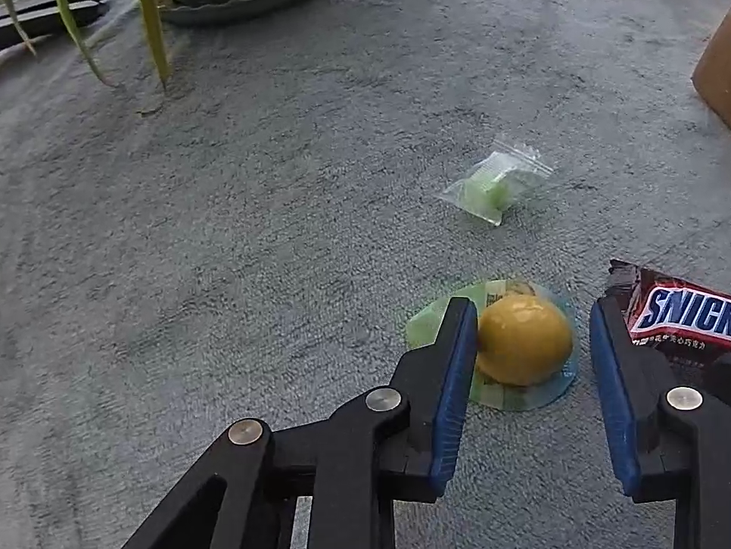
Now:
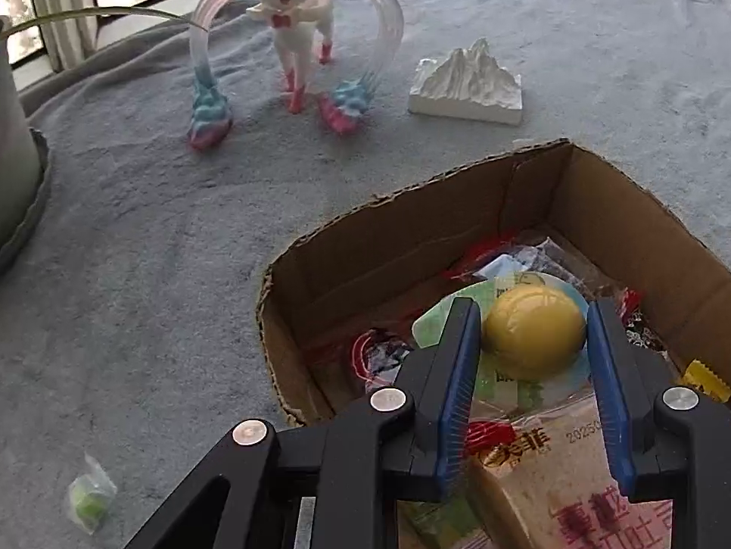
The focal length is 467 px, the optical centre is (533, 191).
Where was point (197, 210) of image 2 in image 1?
out of view
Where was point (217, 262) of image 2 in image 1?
[597, 25]
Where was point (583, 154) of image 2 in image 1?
out of view
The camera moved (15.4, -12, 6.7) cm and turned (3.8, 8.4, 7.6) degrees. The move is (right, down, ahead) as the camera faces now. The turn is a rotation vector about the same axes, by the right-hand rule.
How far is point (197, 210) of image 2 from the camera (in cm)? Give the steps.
In image 1: out of view, so can't triangulate
Depth ≈ 22.1 cm
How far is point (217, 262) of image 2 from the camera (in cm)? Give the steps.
In image 1: (597, 25)
Lens distortion: too large to triangulate
Depth ≈ 20.4 cm
